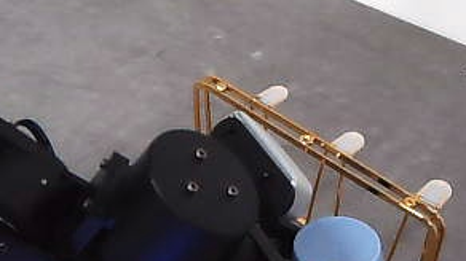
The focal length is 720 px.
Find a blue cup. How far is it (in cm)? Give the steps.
Position in the image: (342, 241)
Edges: (296, 260), (382, 253)
Size in pixels = √((382 - 296)² + (260 - 253)²) = 86 px
True size ≈ 4.4 cm
Distance = focal length × true size / size in pixels = 720 × 4.4 / 86 = 36.8 cm
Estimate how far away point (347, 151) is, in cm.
51.8
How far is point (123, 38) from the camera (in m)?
0.906
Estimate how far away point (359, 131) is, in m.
0.786
